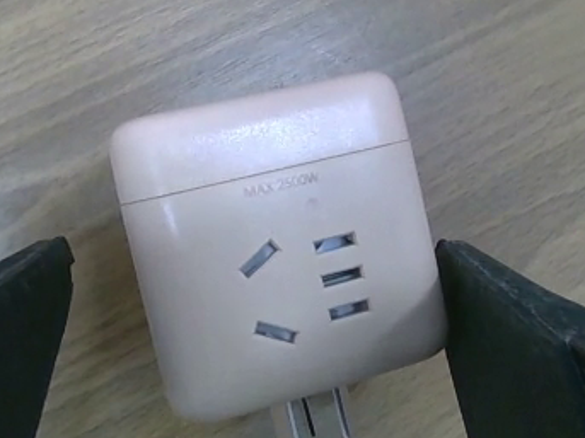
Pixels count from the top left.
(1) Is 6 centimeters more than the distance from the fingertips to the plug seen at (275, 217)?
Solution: Yes.
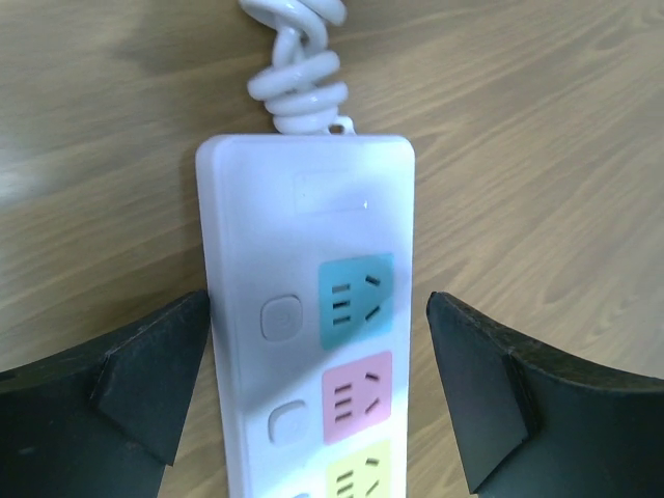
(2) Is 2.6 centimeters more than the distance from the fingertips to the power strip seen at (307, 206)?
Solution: No.
